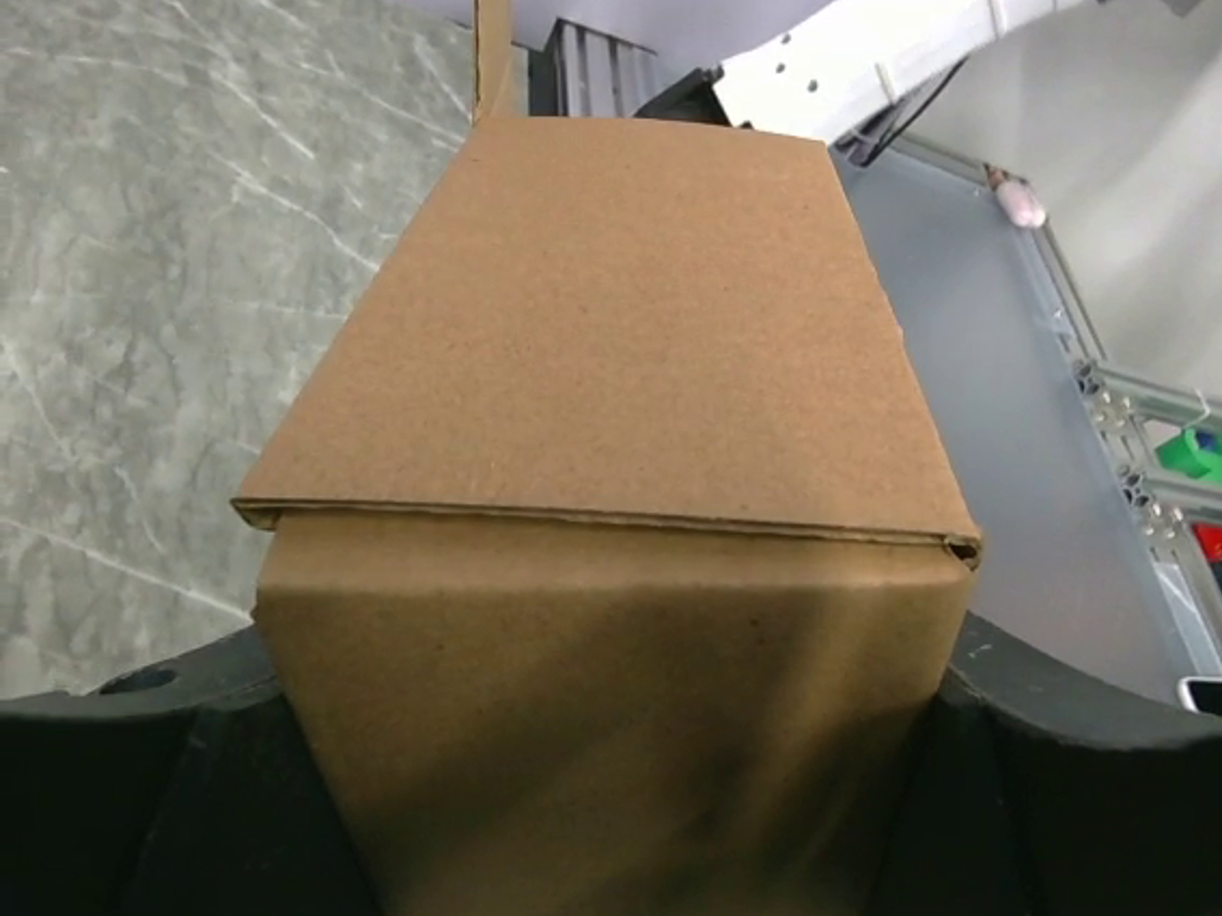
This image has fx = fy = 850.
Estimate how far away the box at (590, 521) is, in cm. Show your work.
Physical size ≈ 5.9 cm
Endpoints: (248, 521), (970, 521)
Apparent size = 970 − 248 = 722 px
Distance = focal length × physical size / apparent size = 850 × 5.9 / 722 = 6.9 cm
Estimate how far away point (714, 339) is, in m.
0.088
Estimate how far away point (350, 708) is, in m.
0.067
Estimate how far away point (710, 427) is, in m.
0.076
